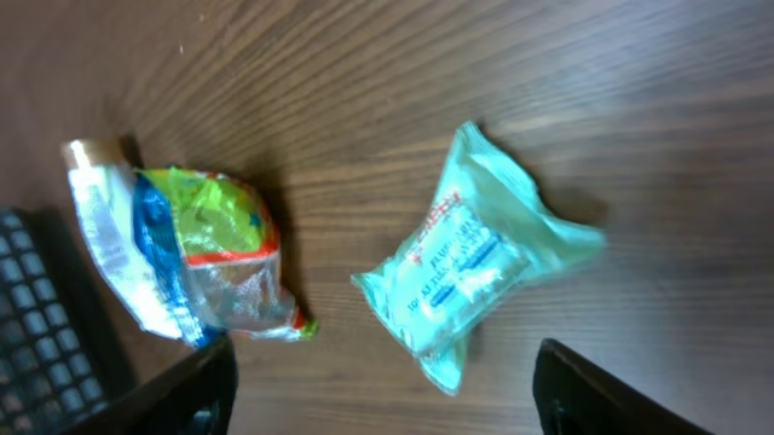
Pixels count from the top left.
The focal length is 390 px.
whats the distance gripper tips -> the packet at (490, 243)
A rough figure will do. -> 10 cm
